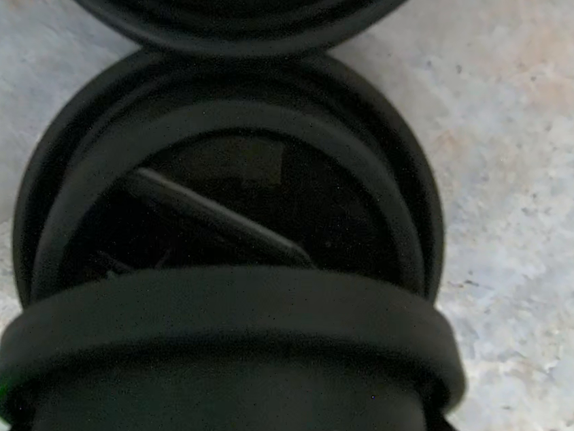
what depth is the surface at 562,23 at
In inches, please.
3.9in

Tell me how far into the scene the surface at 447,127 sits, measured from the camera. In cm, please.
10.7cm

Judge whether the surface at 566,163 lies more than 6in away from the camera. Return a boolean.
false

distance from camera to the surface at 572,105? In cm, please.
10.7cm

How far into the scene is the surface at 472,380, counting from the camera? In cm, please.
13.6cm

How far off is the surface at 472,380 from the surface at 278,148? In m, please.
0.091m

